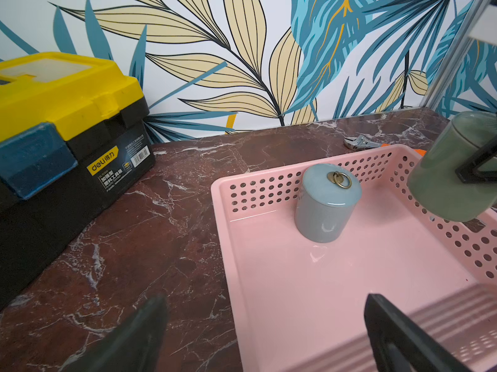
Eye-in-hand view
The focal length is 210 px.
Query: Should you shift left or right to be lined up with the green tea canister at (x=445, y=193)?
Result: Right.
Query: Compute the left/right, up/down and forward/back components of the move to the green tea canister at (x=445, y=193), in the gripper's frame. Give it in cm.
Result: 19.2 cm to the right, then 2.0 cm down, then 13.2 cm forward.
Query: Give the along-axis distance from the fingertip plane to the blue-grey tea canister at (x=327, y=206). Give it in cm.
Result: About 16.0 cm.
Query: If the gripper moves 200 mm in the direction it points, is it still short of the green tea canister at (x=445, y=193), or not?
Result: Nope.
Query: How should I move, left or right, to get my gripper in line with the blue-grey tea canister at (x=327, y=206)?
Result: Right.
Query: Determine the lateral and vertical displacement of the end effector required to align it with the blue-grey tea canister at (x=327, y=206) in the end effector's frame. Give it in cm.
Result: 7.8 cm to the right, then 5.3 cm down.
